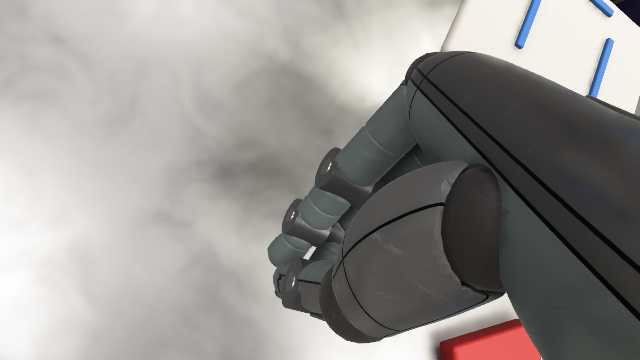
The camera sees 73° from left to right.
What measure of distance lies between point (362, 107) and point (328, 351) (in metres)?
0.199

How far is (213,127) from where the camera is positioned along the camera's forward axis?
321mm

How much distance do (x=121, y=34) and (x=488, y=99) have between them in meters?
0.286

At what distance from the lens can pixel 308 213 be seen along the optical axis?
0.182 m

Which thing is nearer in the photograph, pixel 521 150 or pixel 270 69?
pixel 521 150

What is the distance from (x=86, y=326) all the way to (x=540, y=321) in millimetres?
288

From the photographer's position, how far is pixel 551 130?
3.14 inches

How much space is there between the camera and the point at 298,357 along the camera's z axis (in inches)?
12.72

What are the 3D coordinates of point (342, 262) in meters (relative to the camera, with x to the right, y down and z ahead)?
(0.006, 0.022, 0.114)

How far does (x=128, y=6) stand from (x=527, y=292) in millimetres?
326

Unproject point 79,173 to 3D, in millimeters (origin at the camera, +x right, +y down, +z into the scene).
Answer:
(-159, -4, 286)

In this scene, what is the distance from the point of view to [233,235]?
31.7 centimetres

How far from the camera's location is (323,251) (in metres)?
0.202

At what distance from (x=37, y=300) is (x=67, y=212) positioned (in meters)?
0.056

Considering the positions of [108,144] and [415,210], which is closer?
[415,210]

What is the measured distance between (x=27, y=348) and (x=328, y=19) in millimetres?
319

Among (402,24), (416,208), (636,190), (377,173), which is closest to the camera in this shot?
(636,190)

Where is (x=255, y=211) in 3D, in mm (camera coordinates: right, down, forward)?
(-48, 24, 324)

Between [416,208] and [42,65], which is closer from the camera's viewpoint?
[416,208]

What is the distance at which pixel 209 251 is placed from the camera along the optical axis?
309 millimetres

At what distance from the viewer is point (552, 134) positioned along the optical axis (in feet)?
0.259

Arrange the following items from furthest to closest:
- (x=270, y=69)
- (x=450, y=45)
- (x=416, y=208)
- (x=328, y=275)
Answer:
(x=270, y=69), (x=450, y=45), (x=328, y=275), (x=416, y=208)

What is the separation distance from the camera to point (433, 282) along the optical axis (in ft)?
0.299
